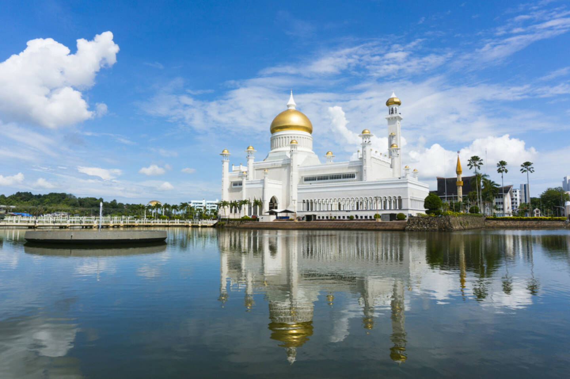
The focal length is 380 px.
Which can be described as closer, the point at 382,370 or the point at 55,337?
the point at 382,370

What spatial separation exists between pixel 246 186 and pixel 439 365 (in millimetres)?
68584

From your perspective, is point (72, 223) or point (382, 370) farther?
point (72, 223)

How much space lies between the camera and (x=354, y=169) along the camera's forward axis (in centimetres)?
6412

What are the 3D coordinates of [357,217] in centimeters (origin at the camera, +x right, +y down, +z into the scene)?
(1122, 440, 5919)

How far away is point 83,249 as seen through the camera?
67.7 feet

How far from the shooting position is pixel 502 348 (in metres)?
5.68

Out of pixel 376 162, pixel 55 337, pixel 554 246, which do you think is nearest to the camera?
pixel 55 337

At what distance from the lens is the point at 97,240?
22969mm

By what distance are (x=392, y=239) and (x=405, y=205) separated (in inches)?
1111

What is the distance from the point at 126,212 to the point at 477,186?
69463 millimetres

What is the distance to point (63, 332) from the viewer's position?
6340 millimetres

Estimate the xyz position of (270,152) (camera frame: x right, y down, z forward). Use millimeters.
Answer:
(-2812, -7486, 76250)

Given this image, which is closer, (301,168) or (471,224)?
(471,224)

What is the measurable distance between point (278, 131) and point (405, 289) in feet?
223

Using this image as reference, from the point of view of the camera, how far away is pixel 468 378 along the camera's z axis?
184 inches

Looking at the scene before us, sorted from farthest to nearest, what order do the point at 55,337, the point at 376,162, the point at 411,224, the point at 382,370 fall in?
the point at 376,162 > the point at 411,224 > the point at 55,337 > the point at 382,370

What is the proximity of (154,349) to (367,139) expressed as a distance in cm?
5938

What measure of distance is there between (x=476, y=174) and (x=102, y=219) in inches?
2579

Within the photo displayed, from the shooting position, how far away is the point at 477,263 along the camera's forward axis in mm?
14828

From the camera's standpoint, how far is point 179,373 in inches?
189

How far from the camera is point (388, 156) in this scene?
6875cm

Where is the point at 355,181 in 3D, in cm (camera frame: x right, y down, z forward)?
(1143, -125, 6166)
